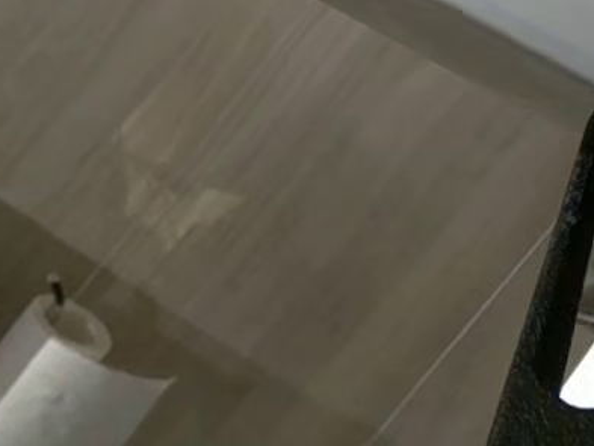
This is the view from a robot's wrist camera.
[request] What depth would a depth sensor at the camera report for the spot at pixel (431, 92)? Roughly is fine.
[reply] 83 cm
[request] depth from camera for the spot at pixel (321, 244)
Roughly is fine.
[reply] 87 cm
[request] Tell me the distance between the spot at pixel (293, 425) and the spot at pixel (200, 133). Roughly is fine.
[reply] 30 cm
